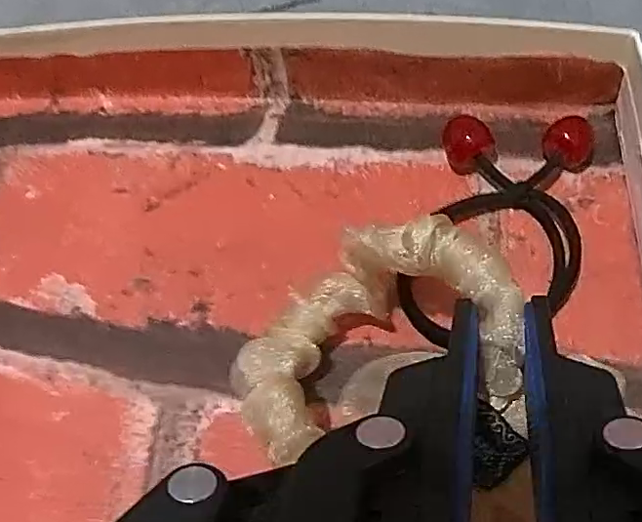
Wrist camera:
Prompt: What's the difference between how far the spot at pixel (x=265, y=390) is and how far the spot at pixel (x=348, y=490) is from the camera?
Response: The spot at pixel (x=265, y=390) is 2.1 inches farther back.

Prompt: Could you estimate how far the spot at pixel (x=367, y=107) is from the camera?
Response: The spot at pixel (x=367, y=107) sits about 7.7 inches away.

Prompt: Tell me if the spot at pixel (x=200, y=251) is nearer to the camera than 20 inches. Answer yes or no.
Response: yes

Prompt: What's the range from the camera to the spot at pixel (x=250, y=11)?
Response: It's about 9.5 inches away.

